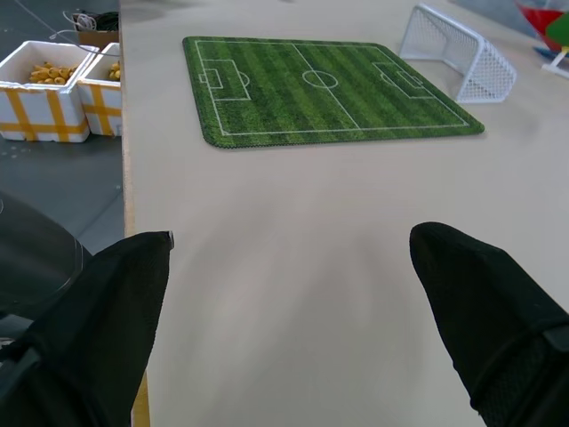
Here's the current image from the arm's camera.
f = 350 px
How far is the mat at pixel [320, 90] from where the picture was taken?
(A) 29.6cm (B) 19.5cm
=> (A)
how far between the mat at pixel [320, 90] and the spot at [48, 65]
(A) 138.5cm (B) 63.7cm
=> (A)
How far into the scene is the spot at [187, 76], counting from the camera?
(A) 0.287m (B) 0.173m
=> (A)
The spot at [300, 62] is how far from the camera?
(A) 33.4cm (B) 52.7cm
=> (A)
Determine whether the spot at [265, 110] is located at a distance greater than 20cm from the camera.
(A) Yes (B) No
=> (A)
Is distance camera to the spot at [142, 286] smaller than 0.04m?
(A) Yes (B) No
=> (B)
